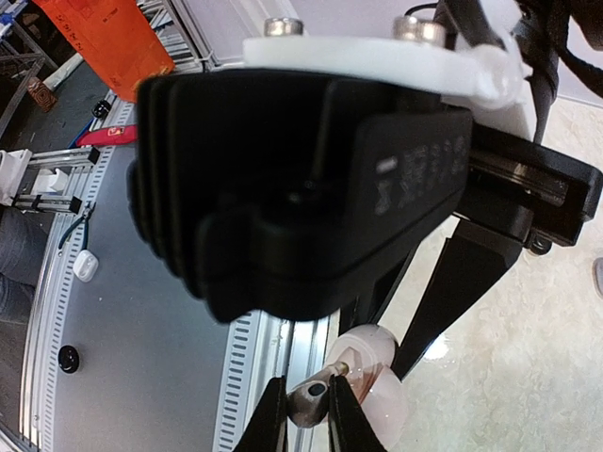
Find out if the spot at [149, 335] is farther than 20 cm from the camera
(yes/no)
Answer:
yes
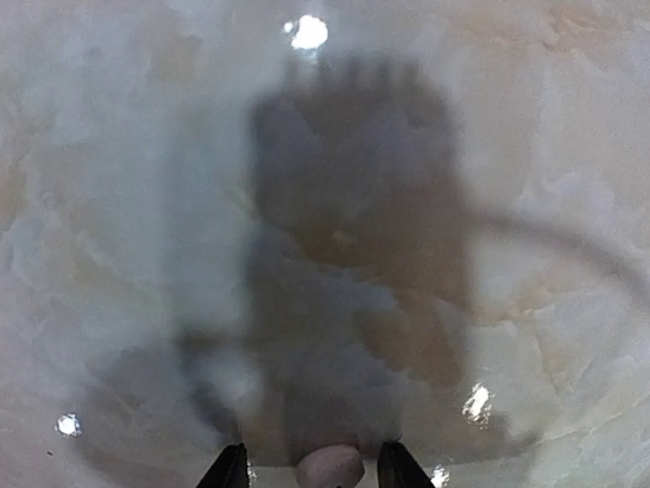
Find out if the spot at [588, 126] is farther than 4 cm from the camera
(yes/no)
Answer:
yes
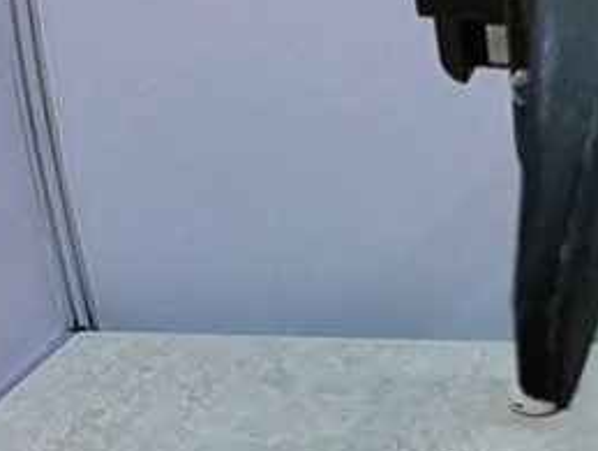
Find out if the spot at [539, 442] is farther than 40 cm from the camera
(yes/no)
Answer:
yes
